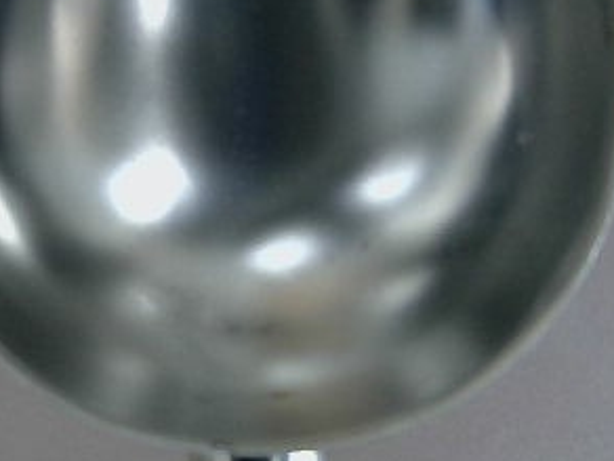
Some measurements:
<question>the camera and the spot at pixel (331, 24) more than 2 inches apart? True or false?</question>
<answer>true</answer>
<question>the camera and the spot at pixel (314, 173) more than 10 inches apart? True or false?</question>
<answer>false</answer>
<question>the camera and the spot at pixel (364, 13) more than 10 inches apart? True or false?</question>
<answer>false</answer>
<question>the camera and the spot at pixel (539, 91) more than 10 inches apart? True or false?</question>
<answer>false</answer>
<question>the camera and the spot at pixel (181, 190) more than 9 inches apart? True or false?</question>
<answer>false</answer>
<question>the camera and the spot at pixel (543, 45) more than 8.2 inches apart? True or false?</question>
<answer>false</answer>
